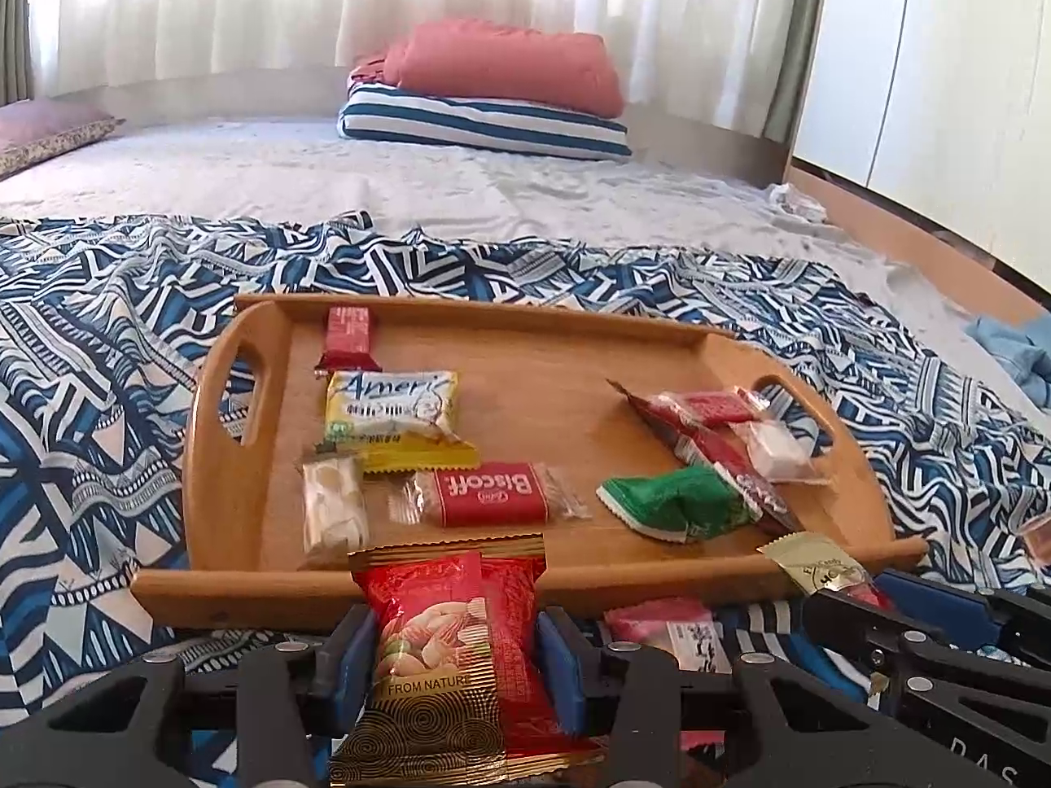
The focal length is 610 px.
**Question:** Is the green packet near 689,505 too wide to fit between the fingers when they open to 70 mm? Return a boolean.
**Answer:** false

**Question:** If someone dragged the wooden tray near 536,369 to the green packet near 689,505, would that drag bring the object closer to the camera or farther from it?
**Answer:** closer

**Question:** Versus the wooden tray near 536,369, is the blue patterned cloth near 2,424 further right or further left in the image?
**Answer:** left

